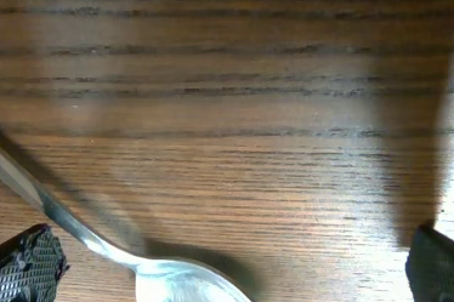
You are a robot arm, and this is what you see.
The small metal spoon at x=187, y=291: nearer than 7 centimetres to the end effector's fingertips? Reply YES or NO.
YES

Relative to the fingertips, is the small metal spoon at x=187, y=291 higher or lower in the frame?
lower

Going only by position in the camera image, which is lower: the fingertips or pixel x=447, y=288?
pixel x=447, y=288

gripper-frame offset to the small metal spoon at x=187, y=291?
1.2 centimetres left; 2.4 centimetres down; 0.7 centimetres forward

